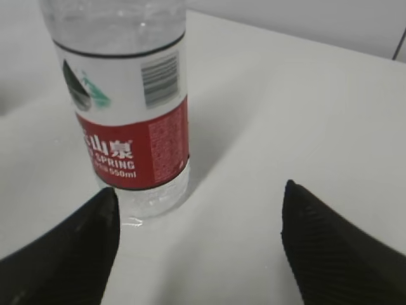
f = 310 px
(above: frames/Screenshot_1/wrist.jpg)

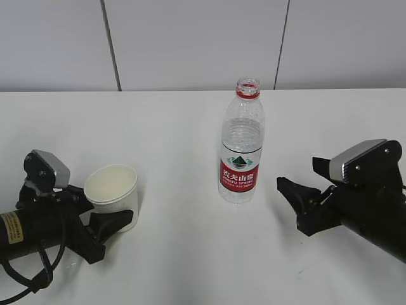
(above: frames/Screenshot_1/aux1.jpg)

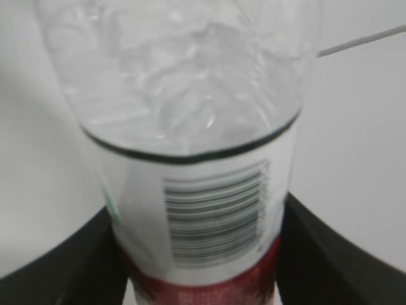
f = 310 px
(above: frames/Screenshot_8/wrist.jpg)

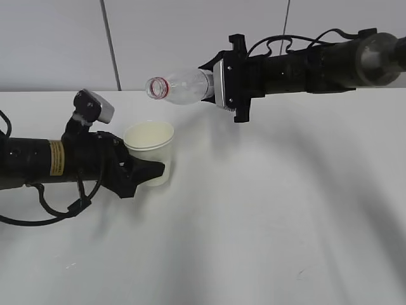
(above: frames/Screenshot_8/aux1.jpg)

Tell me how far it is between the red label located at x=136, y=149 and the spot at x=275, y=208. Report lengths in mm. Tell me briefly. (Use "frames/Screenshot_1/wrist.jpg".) The distance is about 107 mm.
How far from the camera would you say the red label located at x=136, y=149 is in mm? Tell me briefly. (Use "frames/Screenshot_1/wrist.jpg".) 165 mm, roughly.
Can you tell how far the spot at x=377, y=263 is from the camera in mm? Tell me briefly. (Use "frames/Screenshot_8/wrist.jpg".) It's roughly 71 mm from the lens.
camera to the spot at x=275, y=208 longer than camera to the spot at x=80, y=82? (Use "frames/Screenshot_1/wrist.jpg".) yes
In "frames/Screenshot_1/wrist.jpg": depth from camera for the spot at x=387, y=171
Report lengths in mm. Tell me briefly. About 244 mm.
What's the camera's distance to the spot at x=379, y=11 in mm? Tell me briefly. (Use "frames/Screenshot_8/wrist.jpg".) 282 mm, roughly.
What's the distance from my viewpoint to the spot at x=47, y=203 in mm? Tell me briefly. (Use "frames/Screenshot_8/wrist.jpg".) 181 mm or so.
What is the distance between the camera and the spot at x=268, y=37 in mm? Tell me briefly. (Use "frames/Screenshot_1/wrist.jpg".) 437 mm from the camera.
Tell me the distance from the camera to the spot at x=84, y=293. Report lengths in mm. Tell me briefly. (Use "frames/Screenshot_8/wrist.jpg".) Maybe 63 mm.
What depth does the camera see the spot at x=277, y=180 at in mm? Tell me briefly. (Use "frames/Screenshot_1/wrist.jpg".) Approximately 236 mm.
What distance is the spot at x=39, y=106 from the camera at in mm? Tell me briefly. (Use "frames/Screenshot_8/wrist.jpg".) I'd say 190 mm.
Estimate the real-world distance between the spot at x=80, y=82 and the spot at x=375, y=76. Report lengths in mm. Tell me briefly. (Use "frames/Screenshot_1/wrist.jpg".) 334 mm
